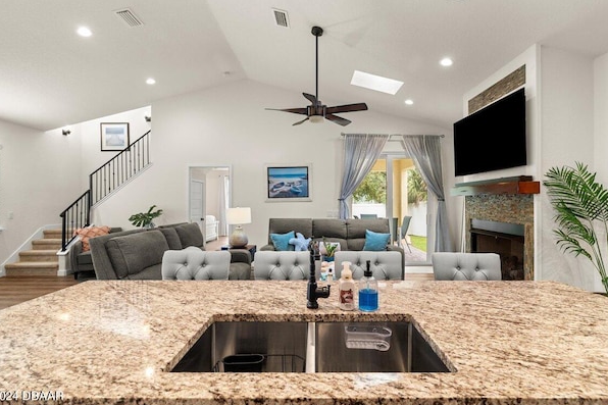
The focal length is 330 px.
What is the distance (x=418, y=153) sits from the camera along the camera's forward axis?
6.48 metres

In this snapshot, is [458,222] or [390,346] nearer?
[390,346]

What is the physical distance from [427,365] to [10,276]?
7.41m

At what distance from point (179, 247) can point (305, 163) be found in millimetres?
2950

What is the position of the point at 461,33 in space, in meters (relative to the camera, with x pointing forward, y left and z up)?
(3.28, -1.57, 1.68)

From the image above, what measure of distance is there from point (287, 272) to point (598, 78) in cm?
368

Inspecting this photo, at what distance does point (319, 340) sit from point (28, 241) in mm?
7538

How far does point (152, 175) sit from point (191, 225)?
2018mm

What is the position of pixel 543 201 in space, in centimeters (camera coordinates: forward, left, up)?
(329, -237, 1)

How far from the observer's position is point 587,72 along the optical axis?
3.34m

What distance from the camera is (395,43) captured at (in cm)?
375

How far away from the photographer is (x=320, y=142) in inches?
261

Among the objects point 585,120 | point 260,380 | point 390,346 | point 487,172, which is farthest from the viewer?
point 487,172

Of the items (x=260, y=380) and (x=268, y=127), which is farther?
(x=268, y=127)

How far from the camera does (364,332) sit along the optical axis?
51.8 inches

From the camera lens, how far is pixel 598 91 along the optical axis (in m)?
3.29

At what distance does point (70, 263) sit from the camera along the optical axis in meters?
6.15

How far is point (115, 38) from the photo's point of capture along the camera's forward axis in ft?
14.2

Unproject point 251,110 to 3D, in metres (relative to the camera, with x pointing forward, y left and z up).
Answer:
(6.76, 1.06, 1.87)

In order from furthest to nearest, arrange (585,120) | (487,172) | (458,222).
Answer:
(458,222) > (487,172) > (585,120)

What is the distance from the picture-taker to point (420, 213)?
657 centimetres

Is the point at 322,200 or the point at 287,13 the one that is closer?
the point at 287,13

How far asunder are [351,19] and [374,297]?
3229 millimetres
